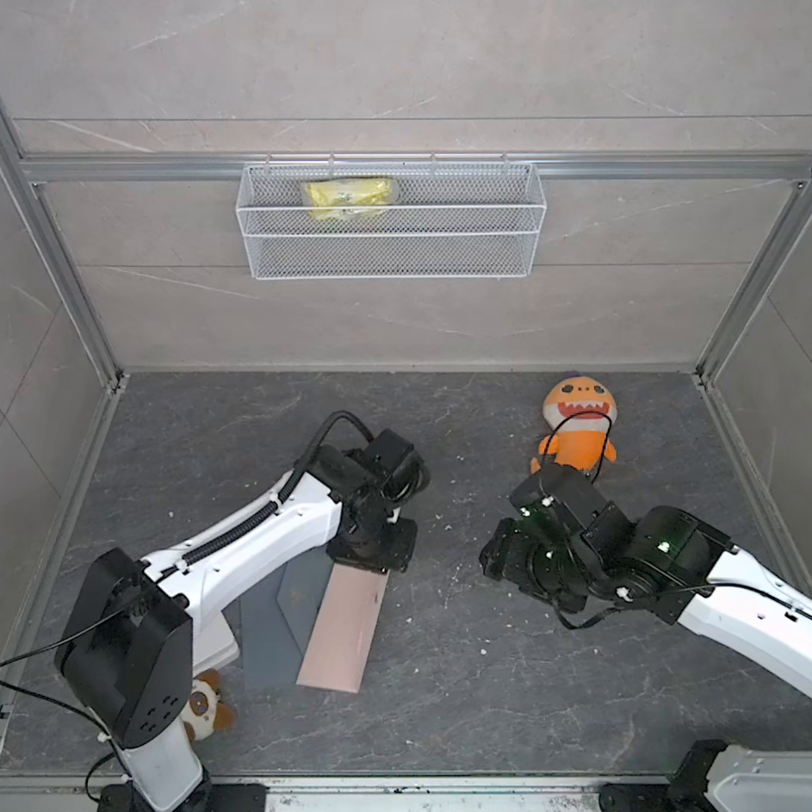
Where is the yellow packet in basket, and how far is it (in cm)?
(351, 201), 85.3 cm
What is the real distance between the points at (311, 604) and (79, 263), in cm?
70.9
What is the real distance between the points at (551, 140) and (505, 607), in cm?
68.9
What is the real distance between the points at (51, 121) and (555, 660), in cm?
105.1
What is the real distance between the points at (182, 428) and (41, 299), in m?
0.313
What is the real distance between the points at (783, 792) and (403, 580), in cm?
51.9
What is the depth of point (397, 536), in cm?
75.8
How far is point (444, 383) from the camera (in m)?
1.215
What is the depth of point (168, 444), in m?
1.117
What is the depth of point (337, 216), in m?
0.905
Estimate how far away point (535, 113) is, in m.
0.891
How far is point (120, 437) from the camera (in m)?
1.139
